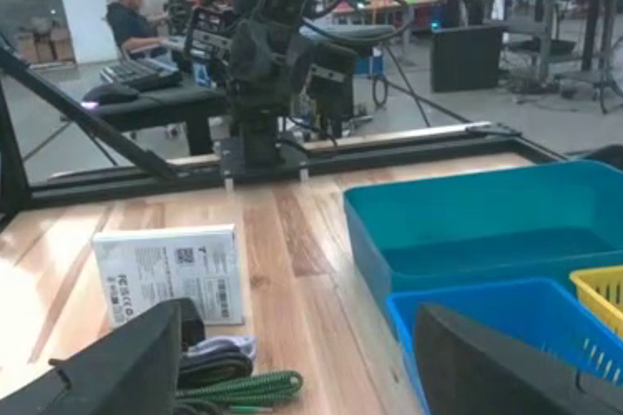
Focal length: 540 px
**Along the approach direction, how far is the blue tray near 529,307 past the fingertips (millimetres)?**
223 mm

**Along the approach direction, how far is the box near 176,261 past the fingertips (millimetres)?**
307 mm

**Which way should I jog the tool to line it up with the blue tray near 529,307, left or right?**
Right

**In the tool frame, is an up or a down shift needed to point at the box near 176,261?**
Down

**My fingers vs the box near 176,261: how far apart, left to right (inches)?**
Left: 2.8 in

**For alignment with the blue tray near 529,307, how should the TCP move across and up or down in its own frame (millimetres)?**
Right: 176 mm, then down: 120 mm

